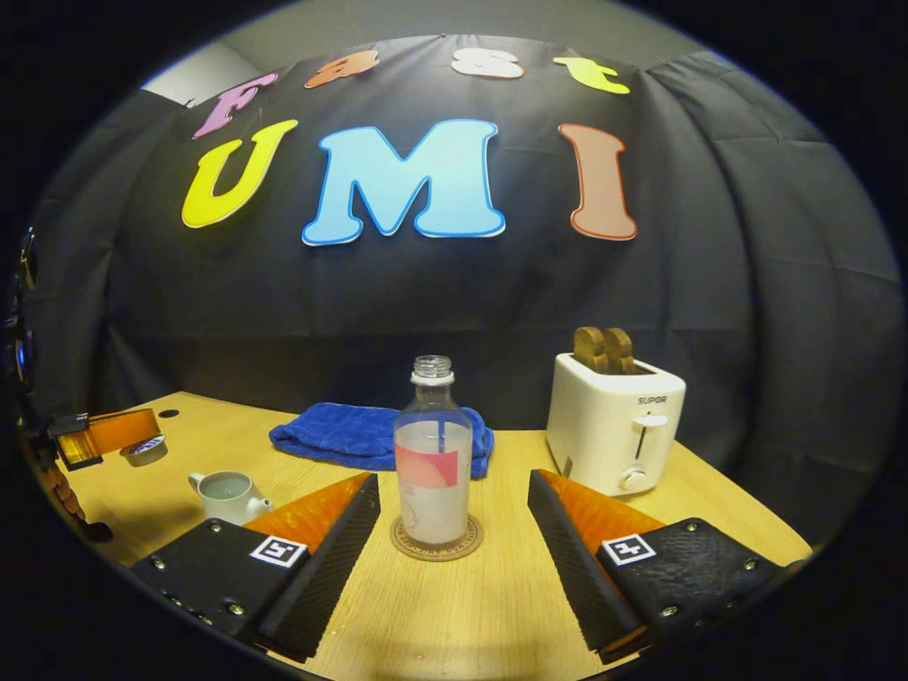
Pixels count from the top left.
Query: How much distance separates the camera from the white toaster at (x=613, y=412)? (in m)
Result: 0.26 meters
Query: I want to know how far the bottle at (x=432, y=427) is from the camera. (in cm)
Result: 19 centimeters
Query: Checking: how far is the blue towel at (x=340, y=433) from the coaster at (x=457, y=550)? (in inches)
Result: 10 inches
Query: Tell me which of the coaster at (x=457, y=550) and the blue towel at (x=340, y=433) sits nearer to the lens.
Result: The coaster
